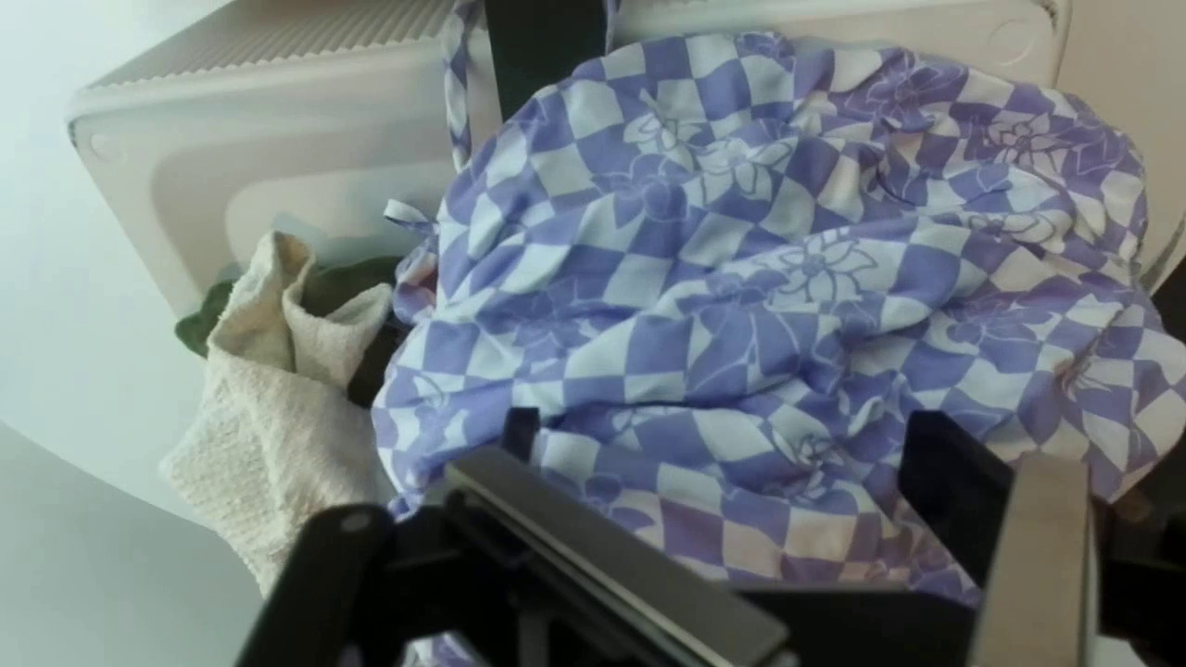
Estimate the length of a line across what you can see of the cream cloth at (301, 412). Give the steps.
Real size ≈ 11.7 cm
Endpoints: (233, 549), (363, 291)
Apparent size = sqrt((363 - 233)^2 + (549 - 291)^2) = 289 px
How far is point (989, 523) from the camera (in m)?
0.128
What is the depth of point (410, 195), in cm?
27.3
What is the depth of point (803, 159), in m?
0.184
